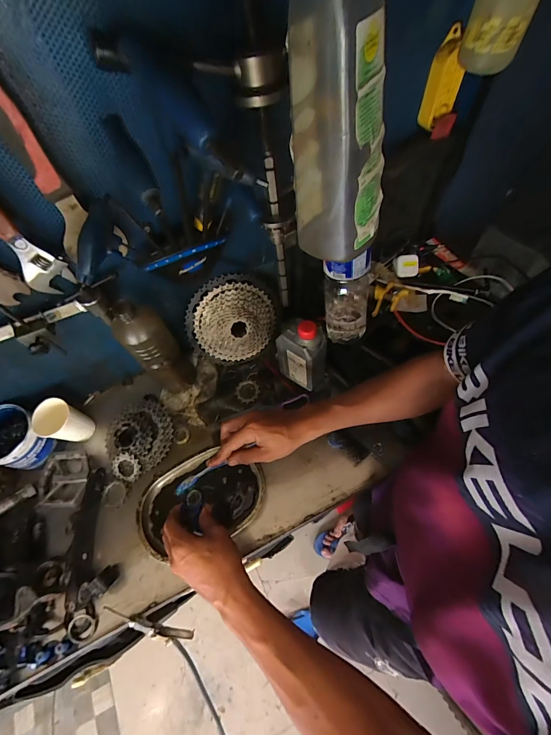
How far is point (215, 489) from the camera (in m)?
0.566
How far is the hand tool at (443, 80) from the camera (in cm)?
49.6
